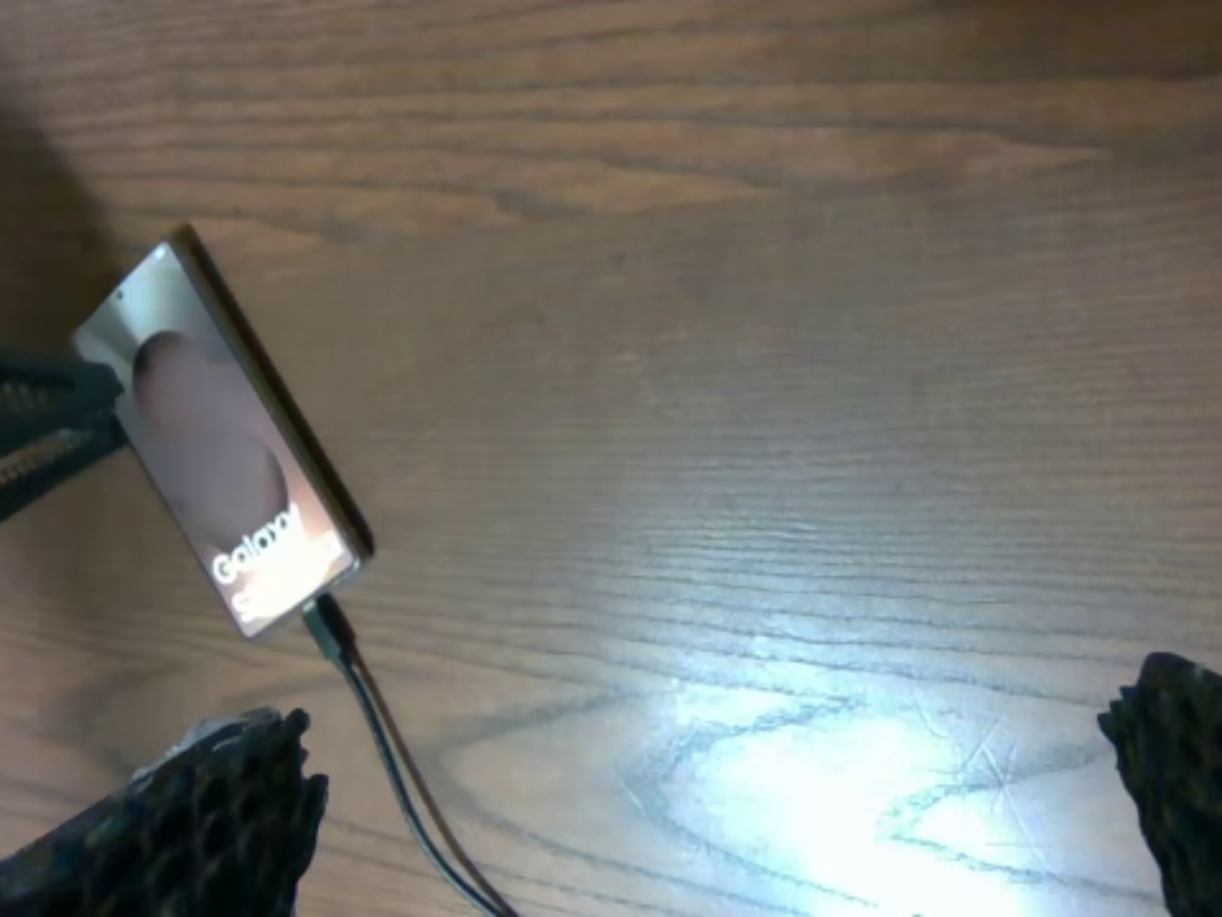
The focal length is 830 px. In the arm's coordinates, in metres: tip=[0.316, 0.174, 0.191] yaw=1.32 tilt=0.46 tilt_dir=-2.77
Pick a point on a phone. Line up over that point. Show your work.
Phone: pixel (212, 424)
Going straight down, the gripper lands at: (847, 525)
Error right in the image ≈ -0.266 m
Error up in the image ≈ 0.033 m
Image right, in the arm's axes = (cos(yaw), sin(yaw)) = (cos(1.32), sin(1.32)) = (0.248, 0.969)
Image up, in the arm's axes = (-sin(yaw), cos(yaw)) = (-0.969, 0.248)
Move = error right × image right + error up × image up = -0.266 × (0.248, 0.969) + 0.033 × (-0.969, 0.248) = (-0.098, -0.250) m
New position = tip + move = (0.316, 0.174) + (-0.098, -0.250) = (0.218, -0.076) m
Distance to move = √((-0.098)² + (-0.250)²) = 0.269 m
Lined up to begin with (within 0.02 m)? 0.269 ≥ 0.02, so no
